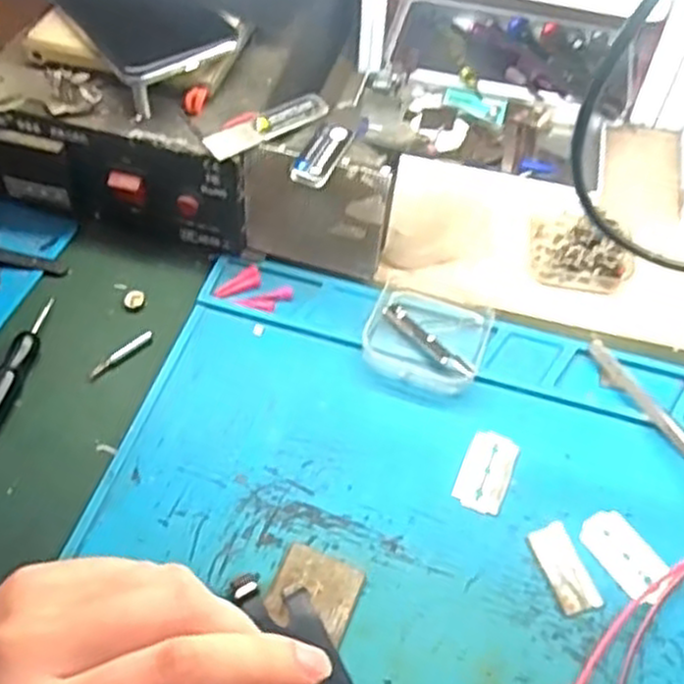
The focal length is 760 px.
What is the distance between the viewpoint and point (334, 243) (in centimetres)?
43.1

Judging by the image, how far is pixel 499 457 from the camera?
0.387 meters

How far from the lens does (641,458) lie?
39.0 cm

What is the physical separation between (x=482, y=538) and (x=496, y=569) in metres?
0.015

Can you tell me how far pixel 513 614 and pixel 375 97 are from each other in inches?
14.40

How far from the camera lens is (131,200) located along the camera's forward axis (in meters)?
0.435

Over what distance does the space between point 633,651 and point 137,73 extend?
35.0 centimetres

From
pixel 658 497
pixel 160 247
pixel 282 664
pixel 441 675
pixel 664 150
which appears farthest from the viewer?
pixel 664 150

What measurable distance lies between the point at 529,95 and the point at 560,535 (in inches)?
12.76

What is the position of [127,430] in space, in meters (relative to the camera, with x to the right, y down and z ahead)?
(-0.111, 0.045, 0.391)

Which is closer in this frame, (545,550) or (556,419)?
(545,550)

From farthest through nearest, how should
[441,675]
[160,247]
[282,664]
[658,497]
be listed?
[160,247]
[658,497]
[441,675]
[282,664]

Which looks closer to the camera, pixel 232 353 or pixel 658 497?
pixel 658 497

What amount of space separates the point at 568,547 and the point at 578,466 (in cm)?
4.3

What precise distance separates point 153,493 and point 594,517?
0.691 feet

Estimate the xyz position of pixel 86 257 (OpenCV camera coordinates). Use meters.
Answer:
(-0.155, -0.052, 0.453)

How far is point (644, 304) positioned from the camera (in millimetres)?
456

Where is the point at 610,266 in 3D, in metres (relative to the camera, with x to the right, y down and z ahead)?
(0.162, -0.047, 0.460)

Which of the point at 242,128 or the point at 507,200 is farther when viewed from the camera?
the point at 507,200

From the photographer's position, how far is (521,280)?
463 millimetres

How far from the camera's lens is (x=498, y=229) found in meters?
0.479

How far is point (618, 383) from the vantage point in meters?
0.414

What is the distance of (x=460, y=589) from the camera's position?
1.146ft
